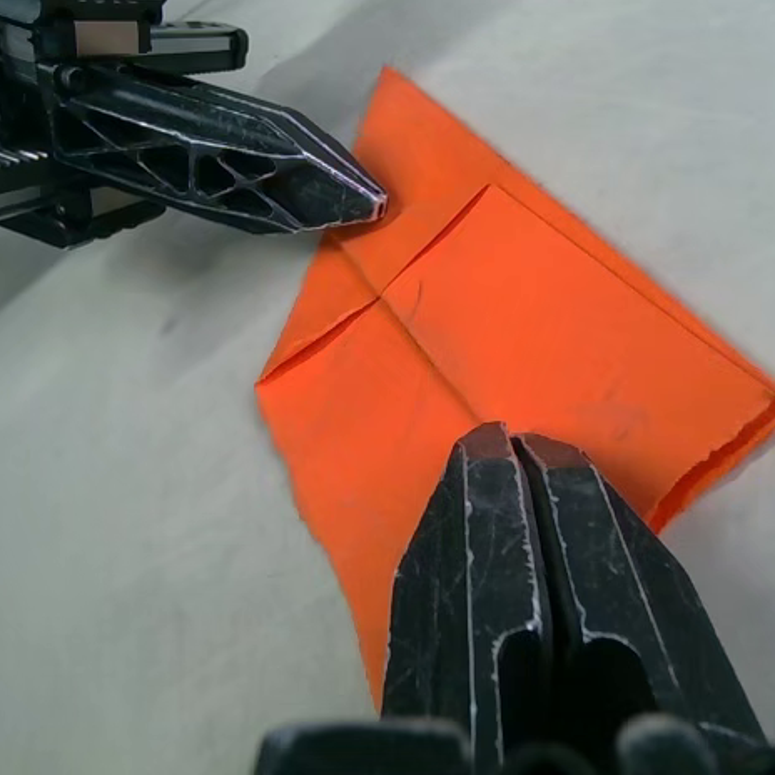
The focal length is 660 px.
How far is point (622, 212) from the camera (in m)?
0.123
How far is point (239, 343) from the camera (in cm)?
16.0
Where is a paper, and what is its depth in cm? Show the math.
Pixel: (458, 314)
Edges: (329, 554), (595, 234)
Apparent size = sqrt((595 - 329)^2 + (554 - 234)^2) = 416 px
Actual size: about 7.7 cm
Depth = focal length * actual size / apparent size = 660 * 7.7 / 416 = 12.2 cm
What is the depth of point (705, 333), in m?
0.105
